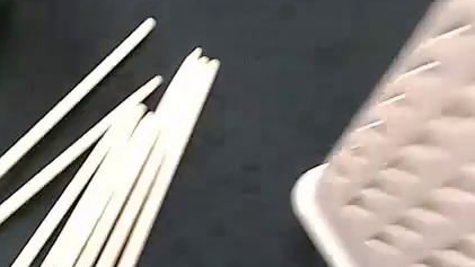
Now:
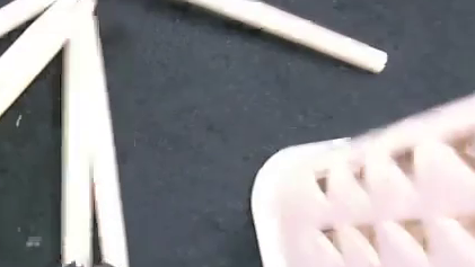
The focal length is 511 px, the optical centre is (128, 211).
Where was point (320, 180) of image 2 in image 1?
[337, 169]
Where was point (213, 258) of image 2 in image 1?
[282, 259]
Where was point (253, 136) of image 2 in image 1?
[281, 163]
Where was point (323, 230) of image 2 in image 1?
[351, 203]
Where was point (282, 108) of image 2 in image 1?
[296, 137]
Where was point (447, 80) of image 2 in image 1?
hidden
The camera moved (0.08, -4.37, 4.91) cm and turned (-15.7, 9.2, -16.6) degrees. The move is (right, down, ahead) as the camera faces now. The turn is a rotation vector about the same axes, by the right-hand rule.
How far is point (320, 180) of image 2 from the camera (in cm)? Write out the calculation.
Same point in image 1: (337, 169)
Lens distortion: small
Without the rotation = (337, 169) rotated by (15.7, -9.2, 16.6) degrees = (277, 80)
Disparity in y = 80 - 180 = -100 px
Pixels from centre = 80 - 211 = -131 px
Depth = (focal length * move down - pixels from centre * move ahead) / disparity = (511 * (-4.37) - (-131) * 4.91) / (-100) = (-2233.07 - (-643.21)) / (-100) = -1589.86 / (-100) = 15.9 cm
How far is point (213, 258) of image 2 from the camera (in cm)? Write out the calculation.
Same point in image 1: (282, 259)
Lens distortion: small
Without the rotation = (282, 259) rotated by (15.7, -9.2, 16.6) degrees = (197, 150)
Disparity in y = 150 - 258 = -108 px
Pixels from centre = 150 - 211 = -61 px
Depth = (focal length * move down - pixels from centre * move ahead) / disparity = (511 * (-4.37) - (-61) * 4.91) / (-108) = (-2233.07 - (-299.51)) / (-108) = -1933.56 / (-108) = 17.9 cm
